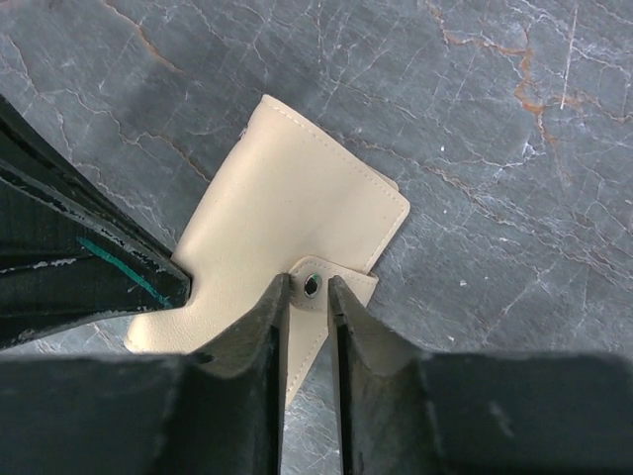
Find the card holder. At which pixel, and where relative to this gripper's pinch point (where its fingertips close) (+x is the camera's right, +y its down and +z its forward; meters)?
(298, 208), offset (-0.004, -0.029, -0.002)

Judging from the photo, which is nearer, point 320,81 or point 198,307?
point 198,307

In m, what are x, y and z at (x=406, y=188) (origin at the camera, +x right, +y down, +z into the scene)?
(0.043, -0.023, 0.180)

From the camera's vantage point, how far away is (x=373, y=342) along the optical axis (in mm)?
85

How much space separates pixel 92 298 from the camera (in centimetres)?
11.9

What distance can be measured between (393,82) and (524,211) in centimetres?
8.5

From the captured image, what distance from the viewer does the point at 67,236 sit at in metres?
0.106

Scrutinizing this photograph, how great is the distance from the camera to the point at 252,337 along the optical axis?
0.288 ft

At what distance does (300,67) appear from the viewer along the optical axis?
0.184 m

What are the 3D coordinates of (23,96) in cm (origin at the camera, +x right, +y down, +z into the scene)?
(-14.6, -7.1, 19.2)

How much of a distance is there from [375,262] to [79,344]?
0.149 m

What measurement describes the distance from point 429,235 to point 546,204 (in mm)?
55

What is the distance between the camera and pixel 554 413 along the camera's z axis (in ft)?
0.102

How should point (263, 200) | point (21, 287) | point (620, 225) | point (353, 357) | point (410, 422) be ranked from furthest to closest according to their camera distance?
point (620, 225)
point (263, 200)
point (21, 287)
point (353, 357)
point (410, 422)

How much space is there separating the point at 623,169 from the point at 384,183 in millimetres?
111

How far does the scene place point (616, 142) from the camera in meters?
0.175

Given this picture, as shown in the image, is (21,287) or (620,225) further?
(620,225)

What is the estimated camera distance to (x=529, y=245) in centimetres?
17.7
